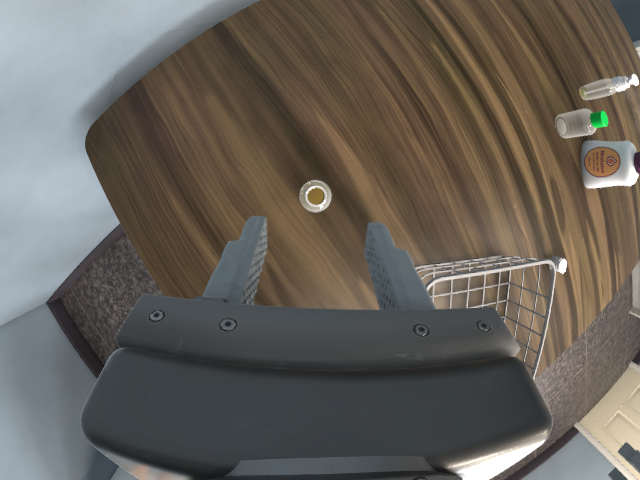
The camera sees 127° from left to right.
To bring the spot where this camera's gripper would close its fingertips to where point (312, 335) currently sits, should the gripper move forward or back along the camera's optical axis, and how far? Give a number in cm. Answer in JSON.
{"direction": "back", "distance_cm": 9.5}

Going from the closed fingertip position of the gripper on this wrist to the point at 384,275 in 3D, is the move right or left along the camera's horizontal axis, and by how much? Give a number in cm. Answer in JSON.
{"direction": "right", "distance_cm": 2.9}

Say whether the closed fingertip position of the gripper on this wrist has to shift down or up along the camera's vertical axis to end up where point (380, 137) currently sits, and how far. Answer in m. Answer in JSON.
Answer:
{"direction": "up", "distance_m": 0.122}

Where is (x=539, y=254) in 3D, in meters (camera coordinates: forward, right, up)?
(0.368, 0.349, -0.023)

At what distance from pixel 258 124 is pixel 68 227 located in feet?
2.438

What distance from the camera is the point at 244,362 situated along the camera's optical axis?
60 millimetres

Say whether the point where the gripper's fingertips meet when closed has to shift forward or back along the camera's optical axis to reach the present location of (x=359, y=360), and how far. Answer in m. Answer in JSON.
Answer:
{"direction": "back", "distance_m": 0.102}

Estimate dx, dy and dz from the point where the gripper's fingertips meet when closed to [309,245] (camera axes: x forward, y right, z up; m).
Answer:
(0.186, -0.011, -0.010)

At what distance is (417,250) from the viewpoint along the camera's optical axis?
1.171 ft

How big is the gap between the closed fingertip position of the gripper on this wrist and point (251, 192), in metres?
0.198

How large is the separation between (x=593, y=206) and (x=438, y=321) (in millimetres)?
557

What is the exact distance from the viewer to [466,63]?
1.044ft

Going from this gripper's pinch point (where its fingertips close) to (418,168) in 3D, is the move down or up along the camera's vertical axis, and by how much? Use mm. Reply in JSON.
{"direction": "up", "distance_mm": 86}

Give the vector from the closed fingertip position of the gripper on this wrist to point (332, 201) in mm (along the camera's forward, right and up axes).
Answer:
(179, 17, 43)

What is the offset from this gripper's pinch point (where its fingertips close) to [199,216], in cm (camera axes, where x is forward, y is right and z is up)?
(17.4, -14.8, 2.6)

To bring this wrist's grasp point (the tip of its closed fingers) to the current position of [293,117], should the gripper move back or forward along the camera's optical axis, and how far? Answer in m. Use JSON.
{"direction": "forward", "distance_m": 0.160}

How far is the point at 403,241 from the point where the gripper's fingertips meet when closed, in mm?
218

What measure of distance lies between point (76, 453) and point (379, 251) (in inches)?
60.50

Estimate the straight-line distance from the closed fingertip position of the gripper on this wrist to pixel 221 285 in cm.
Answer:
7.4

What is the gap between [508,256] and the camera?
1.199ft
